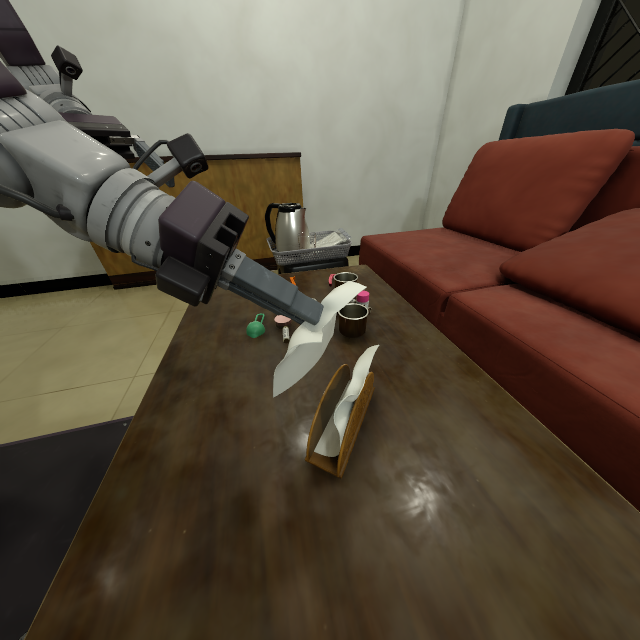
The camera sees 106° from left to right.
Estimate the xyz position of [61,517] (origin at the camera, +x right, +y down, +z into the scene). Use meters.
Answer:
(-0.489, 0.374, 0.452)

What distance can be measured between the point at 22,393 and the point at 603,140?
2475 millimetres

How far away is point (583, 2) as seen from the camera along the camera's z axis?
1106 millimetres

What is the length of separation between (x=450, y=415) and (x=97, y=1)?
247.0 centimetres

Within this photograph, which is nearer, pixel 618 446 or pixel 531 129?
pixel 618 446

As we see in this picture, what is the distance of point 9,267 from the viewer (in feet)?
5.780

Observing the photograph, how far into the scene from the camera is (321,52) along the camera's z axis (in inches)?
62.23

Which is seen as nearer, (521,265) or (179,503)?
(179,503)

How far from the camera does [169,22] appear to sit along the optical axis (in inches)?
53.59

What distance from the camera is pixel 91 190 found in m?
0.169

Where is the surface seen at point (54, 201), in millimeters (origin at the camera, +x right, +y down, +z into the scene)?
(-193, -86, 174)

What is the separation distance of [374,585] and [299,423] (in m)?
0.190

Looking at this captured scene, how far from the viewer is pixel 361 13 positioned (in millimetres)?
1533

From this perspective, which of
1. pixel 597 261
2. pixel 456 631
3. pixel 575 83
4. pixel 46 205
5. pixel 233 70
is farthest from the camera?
pixel 233 70

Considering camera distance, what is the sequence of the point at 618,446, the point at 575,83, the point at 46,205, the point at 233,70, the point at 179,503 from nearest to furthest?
the point at 46,205 → the point at 179,503 → the point at 618,446 → the point at 575,83 → the point at 233,70

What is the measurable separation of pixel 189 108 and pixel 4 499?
2067 mm

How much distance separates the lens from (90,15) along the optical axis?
1.283 m

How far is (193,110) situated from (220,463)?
83.80 inches

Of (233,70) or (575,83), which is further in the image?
(233,70)

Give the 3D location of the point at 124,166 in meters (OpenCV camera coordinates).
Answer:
(-0.155, -0.122, 0.189)

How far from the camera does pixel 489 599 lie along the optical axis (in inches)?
8.52

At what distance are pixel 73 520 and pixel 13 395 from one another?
1027mm

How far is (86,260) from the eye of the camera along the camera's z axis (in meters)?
1.859
